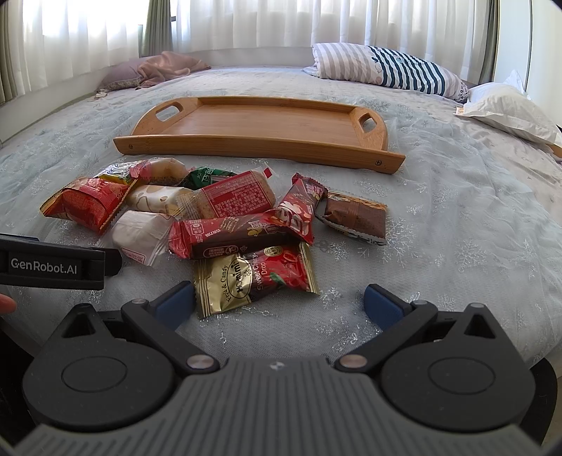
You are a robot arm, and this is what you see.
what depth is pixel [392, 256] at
6.6 in

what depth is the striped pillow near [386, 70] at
41.3 in

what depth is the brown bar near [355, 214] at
7.2 in

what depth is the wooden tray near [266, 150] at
11.3 in

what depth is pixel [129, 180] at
8.4 in

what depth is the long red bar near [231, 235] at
6.4 in

